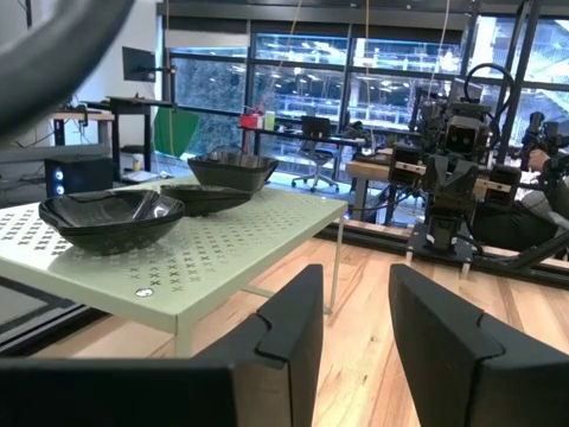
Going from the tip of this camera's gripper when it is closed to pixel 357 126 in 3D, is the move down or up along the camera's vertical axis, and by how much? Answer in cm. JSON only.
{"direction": "up", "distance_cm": 93.0}

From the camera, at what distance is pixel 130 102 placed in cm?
371.7

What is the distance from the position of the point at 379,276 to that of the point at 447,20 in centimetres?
387.0

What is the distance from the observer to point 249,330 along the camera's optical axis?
68mm

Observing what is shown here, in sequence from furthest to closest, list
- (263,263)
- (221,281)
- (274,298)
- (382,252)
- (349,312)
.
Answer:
(382,252)
(349,312)
(263,263)
(221,281)
(274,298)

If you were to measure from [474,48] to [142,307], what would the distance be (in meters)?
4.261

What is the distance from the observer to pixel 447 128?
23.28 inches

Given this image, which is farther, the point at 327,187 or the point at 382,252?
the point at 327,187

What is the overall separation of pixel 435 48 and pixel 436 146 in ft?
12.024

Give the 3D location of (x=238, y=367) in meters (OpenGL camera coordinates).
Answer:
(-0.004, -0.014, -0.036)

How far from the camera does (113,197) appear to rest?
304mm

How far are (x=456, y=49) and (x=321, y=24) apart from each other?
141.7 cm

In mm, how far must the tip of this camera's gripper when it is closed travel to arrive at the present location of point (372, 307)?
451

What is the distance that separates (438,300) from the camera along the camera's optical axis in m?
0.078

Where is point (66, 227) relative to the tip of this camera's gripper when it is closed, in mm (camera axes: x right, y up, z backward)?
(-150, 12, -134)

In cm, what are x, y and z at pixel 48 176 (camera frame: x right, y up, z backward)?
(-187.8, 29.7, -325.7)

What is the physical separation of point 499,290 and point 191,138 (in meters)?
4.549

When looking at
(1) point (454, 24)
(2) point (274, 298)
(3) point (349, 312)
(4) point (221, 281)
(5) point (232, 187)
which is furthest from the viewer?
(1) point (454, 24)

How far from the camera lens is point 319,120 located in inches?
157.74

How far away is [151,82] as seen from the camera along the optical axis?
162.70 inches

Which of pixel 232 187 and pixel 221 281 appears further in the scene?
pixel 232 187

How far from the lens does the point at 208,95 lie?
4.656 meters

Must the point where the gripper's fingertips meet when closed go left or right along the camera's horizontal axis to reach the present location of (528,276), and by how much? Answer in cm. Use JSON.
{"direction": "right", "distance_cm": 42.3}

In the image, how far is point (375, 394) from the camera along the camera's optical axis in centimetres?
36.3

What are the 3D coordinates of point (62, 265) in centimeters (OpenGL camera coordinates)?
(-13.6, -3.2, -25.0)

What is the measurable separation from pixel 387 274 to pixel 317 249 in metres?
0.151

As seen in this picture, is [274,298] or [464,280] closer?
[274,298]
